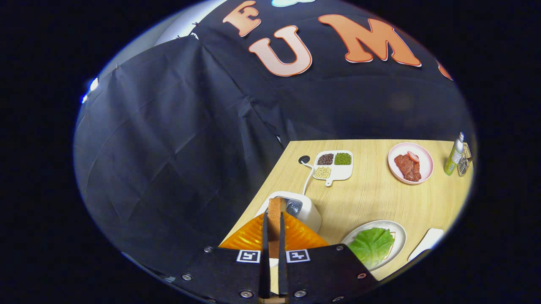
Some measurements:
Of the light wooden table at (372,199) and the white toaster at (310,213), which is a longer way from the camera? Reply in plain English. Between the light wooden table at (372,199) and the white toaster at (310,213), the greater distance from the camera belongs to the light wooden table.
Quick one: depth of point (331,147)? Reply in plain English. Point (331,147) sits 0.608m from the camera.
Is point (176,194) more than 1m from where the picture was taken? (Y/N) N
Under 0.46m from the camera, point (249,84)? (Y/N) N
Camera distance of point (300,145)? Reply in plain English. In this image, the depth of point (300,145) is roughly 0.733m.
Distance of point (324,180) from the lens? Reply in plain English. From where the picture was taken, point (324,180) is about 0.489m away.
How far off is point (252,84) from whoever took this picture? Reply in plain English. Measured from the camera, point (252,84) is 0.751m away.
